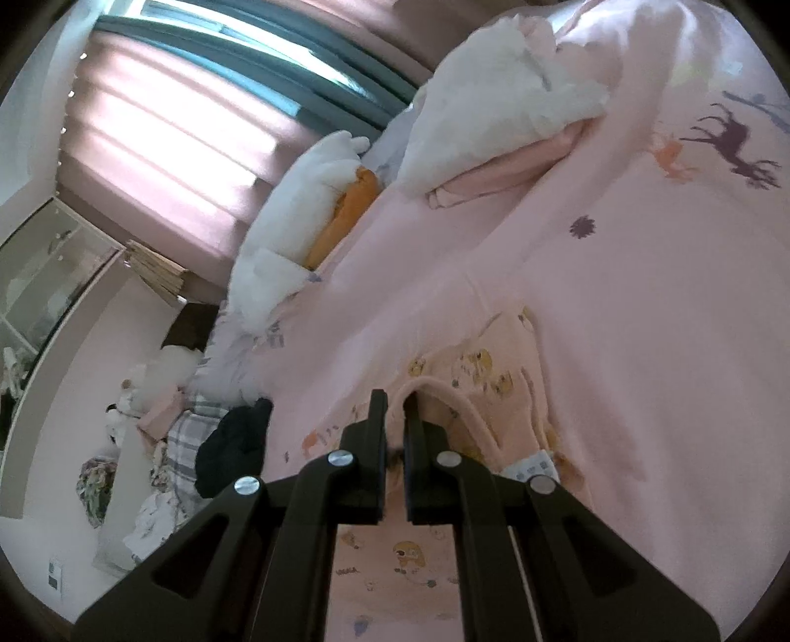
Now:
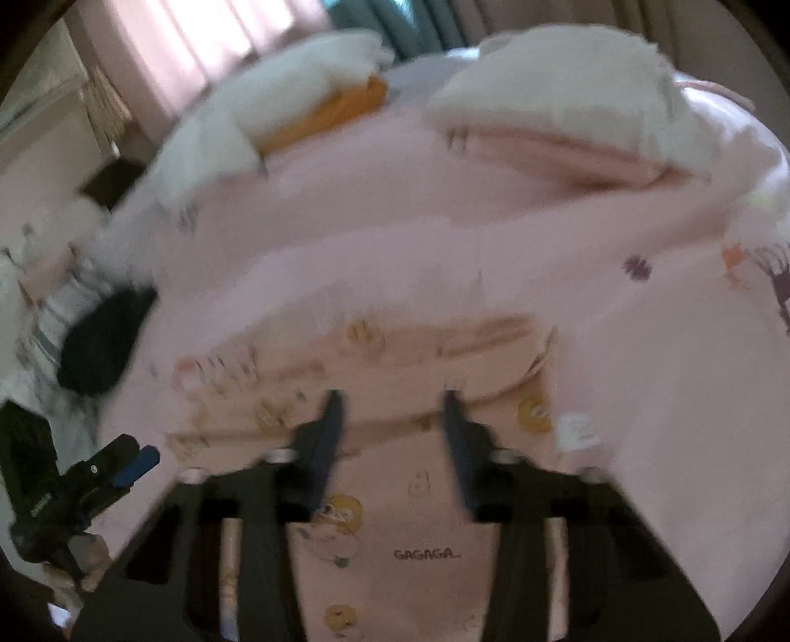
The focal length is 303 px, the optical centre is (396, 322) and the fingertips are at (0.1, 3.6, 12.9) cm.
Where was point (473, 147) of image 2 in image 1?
[443, 198]
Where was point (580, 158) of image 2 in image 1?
[510, 165]
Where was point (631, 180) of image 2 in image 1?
[555, 155]
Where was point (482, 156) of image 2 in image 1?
[453, 202]
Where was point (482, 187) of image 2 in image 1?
[464, 225]
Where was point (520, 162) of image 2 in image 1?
[479, 190]
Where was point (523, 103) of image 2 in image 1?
[447, 153]
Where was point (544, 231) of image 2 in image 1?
[508, 236]
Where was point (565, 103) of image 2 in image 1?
[471, 136]
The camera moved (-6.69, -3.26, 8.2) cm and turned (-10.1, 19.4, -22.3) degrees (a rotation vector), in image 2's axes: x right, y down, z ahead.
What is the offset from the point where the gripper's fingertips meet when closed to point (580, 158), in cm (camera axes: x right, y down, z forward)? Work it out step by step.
In image 1: (510, 165)
Lens distortion: too large to triangulate
Depth by eye ≈ 20.2 cm
Right of the camera ≈ 16.3 cm
Down from the camera ≈ -14.5 cm
Offset = (right, down, depth) − fingertips = (16.3, -14.5, 20.2) − (0.1, 3.6, 12.9) = (16.2, -18.1, 7.3) cm
Is that point where the fingertips would close? no
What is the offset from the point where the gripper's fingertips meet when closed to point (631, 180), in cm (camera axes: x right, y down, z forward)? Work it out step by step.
In image 1: (555, 155)
Lens distortion: too large to triangulate
Depth by eye ≈ 18.1 cm
Right of the camera ≈ 20.4 cm
Down from the camera ≈ -12.3 cm
Offset = (right, down, depth) − fingertips = (20.4, -12.3, 18.1) − (0.1, 3.6, 12.9) = (20.3, -15.9, 5.2) cm
Is that point where the fingertips would close? no
